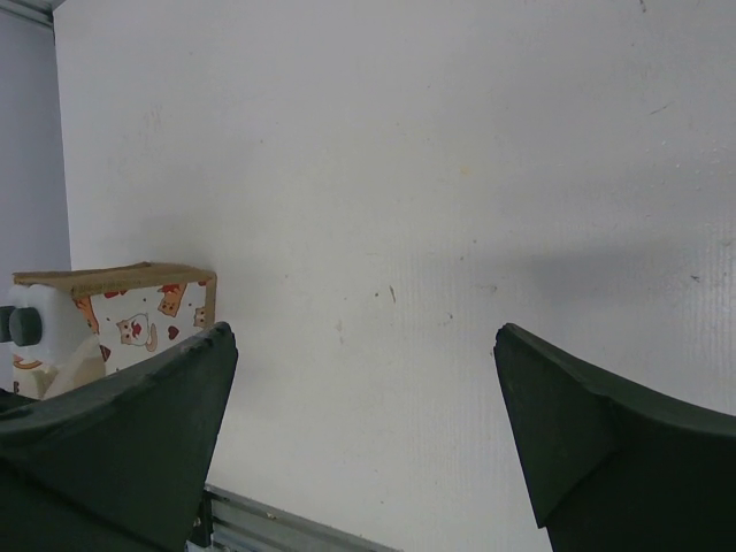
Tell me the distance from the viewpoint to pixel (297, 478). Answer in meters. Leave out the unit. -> 0.47
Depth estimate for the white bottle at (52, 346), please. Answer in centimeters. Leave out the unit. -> 41
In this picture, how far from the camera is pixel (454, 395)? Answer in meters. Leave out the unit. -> 0.36
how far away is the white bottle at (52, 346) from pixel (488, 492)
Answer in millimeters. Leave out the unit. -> 404
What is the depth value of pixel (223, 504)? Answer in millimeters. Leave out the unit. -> 539
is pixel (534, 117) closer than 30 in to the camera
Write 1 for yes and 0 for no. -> 1
